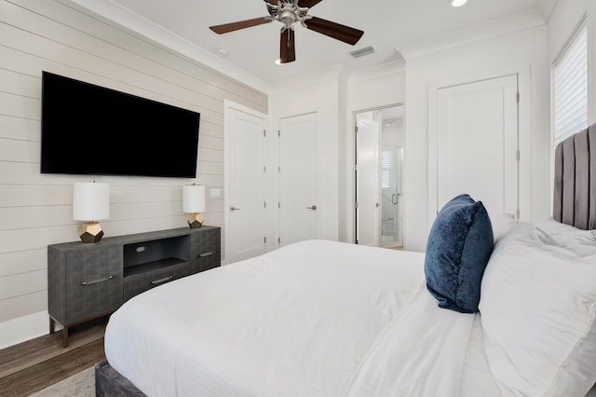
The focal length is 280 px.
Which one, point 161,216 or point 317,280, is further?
point 161,216

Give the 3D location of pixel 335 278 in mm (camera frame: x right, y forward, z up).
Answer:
(213, 1587, -450)

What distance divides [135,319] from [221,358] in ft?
1.69

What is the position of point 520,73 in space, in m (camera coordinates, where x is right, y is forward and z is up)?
(2.22, 2.80, 1.25)

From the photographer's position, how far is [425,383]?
70 centimetres

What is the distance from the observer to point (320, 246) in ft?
7.77

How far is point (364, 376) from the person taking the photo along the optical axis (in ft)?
2.42

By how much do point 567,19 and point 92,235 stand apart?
410 cm

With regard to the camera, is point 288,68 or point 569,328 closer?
point 569,328

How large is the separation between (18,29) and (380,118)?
463 centimetres

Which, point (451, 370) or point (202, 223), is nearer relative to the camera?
point (451, 370)

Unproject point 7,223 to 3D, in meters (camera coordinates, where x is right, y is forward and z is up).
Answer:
(-2.18, 2.11, -0.19)

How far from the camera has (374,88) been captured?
395 centimetres

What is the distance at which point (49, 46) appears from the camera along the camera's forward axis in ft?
7.59

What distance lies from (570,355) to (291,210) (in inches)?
151

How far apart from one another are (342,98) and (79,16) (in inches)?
119

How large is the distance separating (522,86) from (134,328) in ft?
12.2

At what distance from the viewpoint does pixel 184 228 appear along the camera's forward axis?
319 cm

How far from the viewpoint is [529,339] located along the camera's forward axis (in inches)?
26.7

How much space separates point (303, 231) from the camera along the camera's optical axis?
4.26 meters

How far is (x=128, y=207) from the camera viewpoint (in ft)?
9.25

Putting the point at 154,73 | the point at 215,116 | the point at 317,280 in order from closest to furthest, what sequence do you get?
the point at 317,280 < the point at 154,73 < the point at 215,116

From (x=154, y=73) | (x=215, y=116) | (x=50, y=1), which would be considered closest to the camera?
(x=50, y=1)
